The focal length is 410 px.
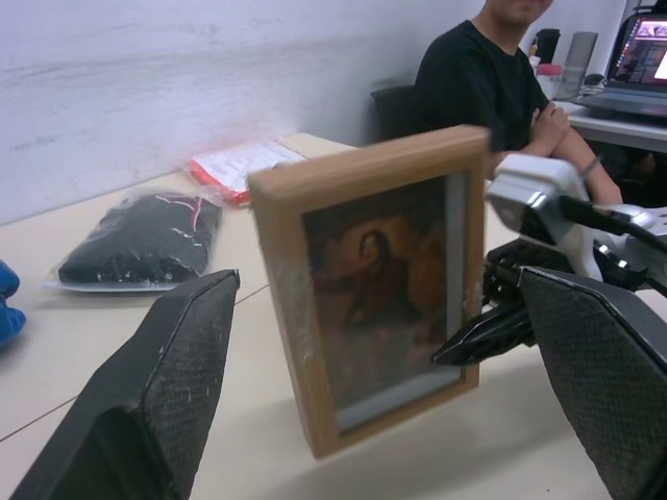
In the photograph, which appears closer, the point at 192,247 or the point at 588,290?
the point at 588,290

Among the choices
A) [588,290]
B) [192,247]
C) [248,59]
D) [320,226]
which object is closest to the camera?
[588,290]

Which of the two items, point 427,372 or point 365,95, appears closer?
point 427,372

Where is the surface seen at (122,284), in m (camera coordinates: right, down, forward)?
(-0.213, 0.034, 0.414)

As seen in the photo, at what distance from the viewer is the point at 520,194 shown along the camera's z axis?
224 millimetres

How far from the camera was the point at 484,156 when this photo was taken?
0.658 ft

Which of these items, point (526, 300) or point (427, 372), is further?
point (427, 372)

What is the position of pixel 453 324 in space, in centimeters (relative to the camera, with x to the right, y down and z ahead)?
(7.1, 4.3, 24.1)

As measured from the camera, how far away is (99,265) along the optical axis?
1.358 ft

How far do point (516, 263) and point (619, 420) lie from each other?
0.657 ft

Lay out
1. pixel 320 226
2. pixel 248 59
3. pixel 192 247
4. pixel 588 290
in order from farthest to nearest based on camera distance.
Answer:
pixel 248 59
pixel 192 247
pixel 320 226
pixel 588 290

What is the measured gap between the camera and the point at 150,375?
0.199ft

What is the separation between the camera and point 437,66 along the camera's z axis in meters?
0.939

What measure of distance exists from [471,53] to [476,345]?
2.856ft

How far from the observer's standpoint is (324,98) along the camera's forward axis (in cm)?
87.3

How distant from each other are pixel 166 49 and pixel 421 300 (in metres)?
0.628

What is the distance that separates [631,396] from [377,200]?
140 mm

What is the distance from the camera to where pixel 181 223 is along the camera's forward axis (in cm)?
46.1

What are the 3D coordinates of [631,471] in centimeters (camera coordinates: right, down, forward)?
(4.8, 3.6, 6.6)

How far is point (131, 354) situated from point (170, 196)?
0.519 metres

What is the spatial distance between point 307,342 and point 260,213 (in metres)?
0.073

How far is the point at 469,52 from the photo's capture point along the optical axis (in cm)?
90.8

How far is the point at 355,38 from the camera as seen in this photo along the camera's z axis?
0.866 meters
